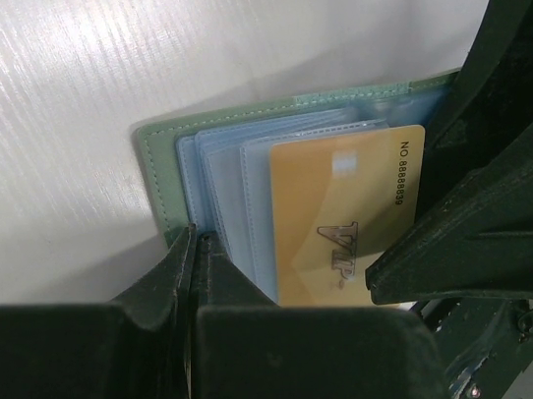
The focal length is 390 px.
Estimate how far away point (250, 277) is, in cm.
15.2
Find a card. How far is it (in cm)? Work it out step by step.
Location: (346, 189)
Edges: (273, 221), (414, 214)
Apparent size = √((414 - 273)² + (221 - 214)²) = 141 px
Actual size ≈ 5.3 cm
Distance from the camera = focal length × actual size / apparent size = 390 × 5.3 / 141 = 14.7 cm
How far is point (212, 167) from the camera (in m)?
0.136
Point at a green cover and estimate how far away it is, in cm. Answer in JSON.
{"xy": [157, 137], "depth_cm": 13.8}
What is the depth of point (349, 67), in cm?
18.4
